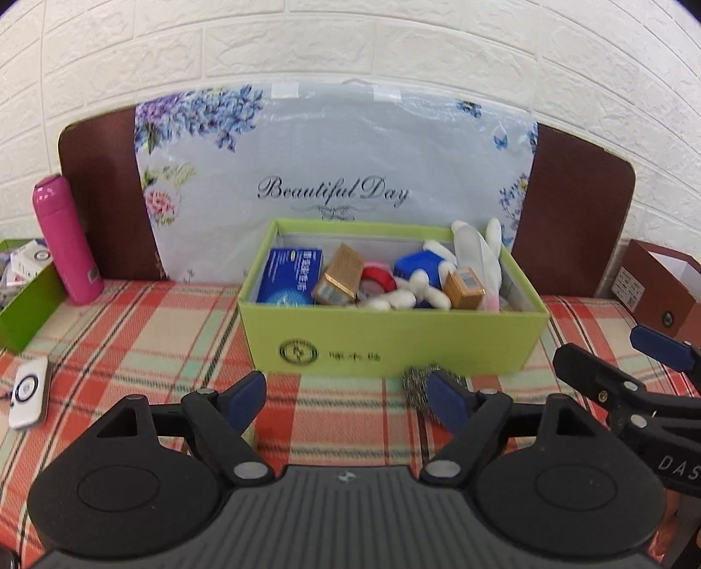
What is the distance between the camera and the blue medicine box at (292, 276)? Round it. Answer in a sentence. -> It's roughly 32 cm from the lens.
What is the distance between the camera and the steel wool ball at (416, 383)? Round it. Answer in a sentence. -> It's roughly 27 cm from the lens.
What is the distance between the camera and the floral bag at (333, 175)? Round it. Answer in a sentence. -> It's roughly 35 cm from the lens.
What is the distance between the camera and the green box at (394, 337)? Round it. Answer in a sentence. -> It's roughly 27 cm from the lens.
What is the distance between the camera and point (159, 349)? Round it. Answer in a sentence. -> It's roughly 32 cm from the lens.
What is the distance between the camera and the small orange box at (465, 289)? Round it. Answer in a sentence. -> It's roughly 26 cm from the lens.
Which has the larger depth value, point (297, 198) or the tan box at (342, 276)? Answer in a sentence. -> My answer is point (297, 198).
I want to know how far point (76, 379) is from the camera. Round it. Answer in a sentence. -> It's 26 cm away.
